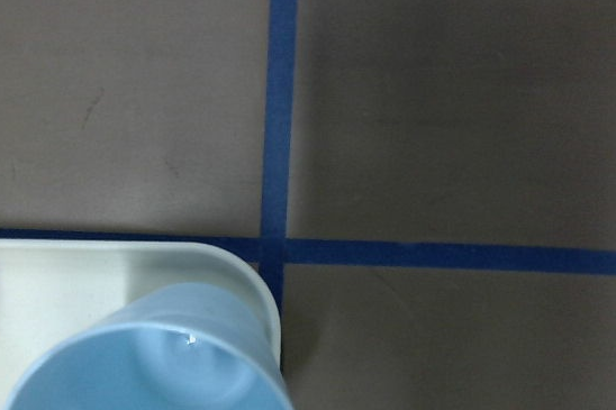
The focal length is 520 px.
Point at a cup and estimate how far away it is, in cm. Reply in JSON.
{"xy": [186, 349], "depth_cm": 20.8}
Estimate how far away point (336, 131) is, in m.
0.19
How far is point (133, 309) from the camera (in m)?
0.16
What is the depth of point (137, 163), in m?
0.20
